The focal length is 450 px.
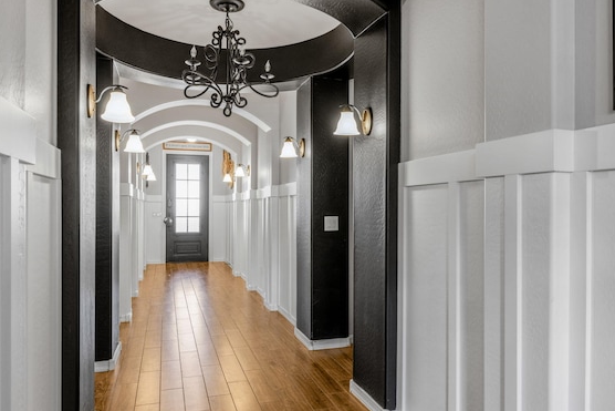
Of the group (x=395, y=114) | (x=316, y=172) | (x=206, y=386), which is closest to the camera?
(x=395, y=114)

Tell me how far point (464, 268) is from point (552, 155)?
0.85 metres

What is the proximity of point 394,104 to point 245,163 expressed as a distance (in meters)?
5.72

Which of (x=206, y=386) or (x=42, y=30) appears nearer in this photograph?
(x=42, y=30)

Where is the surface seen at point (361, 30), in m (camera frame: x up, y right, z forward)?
(1.22, 0.38, 3.14)

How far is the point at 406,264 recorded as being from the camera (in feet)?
8.97

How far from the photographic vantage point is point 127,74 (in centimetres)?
427

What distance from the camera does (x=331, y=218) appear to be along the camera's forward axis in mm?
4387

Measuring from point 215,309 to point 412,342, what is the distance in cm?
374

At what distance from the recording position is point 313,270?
4.32 m

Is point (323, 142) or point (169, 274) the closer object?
point (323, 142)

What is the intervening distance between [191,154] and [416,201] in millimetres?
9428

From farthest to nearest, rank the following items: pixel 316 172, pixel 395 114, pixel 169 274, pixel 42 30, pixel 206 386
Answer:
pixel 169 274 > pixel 316 172 > pixel 206 386 > pixel 395 114 > pixel 42 30

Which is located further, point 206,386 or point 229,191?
point 229,191

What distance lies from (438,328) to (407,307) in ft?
1.08

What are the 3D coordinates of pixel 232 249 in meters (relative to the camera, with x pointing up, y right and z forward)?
(-0.96, -1.62, 9.68)

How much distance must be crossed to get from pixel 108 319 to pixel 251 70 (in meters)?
2.72

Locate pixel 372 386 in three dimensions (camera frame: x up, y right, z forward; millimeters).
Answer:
(-1202, 431, 2945)

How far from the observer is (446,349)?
2320 mm

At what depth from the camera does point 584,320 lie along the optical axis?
4.78 ft

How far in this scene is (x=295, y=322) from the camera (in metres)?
4.87

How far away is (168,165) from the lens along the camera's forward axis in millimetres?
11112

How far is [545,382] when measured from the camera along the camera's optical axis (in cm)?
149
